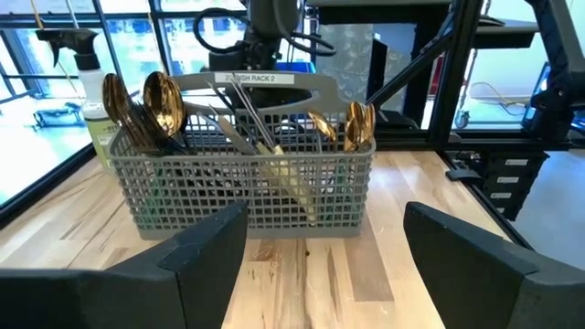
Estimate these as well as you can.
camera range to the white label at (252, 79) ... 383 mm.
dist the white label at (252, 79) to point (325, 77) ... 96 mm.
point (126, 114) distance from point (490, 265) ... 371 mm.
